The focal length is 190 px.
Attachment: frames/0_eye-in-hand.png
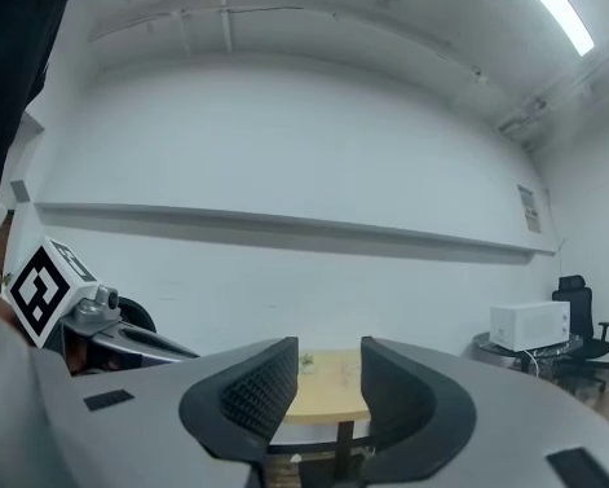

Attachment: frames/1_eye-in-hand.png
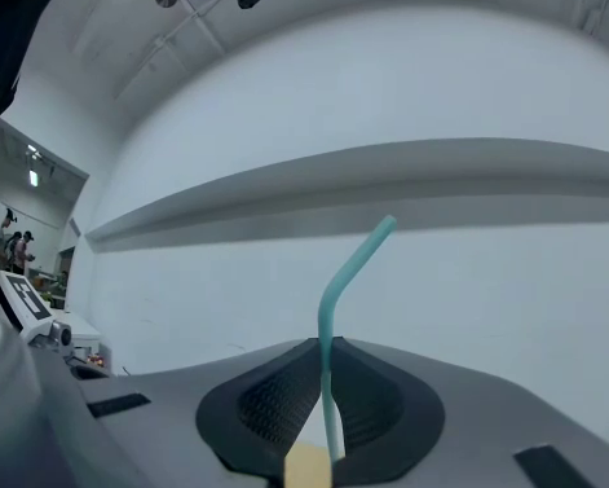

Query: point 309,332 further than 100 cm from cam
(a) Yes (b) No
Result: b
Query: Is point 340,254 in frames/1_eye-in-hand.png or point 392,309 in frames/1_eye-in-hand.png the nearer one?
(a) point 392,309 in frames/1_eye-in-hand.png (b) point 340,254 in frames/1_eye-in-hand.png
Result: a
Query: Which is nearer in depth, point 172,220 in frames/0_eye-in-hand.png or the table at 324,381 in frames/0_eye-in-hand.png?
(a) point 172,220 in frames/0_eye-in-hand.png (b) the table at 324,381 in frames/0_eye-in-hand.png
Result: b
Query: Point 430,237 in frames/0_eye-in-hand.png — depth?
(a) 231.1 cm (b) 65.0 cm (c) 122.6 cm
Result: c
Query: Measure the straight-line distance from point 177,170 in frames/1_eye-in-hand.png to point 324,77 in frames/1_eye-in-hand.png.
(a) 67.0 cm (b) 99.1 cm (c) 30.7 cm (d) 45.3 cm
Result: a
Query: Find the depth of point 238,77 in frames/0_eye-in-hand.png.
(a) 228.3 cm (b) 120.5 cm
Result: b
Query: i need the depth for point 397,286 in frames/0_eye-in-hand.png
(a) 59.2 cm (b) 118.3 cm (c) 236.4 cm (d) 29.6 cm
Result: b
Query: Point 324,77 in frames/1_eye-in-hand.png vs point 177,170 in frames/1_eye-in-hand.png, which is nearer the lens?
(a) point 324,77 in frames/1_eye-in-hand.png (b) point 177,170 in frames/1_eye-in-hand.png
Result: a
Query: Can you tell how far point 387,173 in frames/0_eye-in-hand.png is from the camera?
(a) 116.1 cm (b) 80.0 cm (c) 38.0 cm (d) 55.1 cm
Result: a
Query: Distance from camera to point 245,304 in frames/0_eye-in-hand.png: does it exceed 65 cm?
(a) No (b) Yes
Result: b
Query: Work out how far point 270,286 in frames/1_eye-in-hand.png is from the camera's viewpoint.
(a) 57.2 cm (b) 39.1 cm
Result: a
